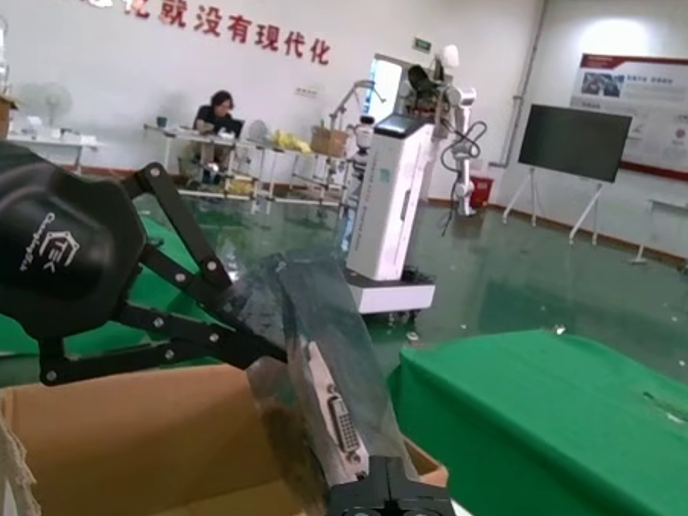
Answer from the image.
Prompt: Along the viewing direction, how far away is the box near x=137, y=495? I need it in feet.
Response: Roughly 1.9 ft.

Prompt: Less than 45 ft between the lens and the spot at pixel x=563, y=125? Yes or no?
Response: Yes.

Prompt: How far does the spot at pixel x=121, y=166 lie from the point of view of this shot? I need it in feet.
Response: Roughly 19.1 ft.

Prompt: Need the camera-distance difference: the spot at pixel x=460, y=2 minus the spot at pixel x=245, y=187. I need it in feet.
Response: Roughly 5.1 ft.

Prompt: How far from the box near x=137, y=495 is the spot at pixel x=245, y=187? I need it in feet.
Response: Roughly 18.1 ft.

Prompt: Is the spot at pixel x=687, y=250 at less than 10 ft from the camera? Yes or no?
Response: No.

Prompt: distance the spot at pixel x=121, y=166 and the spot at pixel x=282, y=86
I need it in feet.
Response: Roughly 6.4 ft.

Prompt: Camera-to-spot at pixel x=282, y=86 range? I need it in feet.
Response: Roughly 21.5 ft.

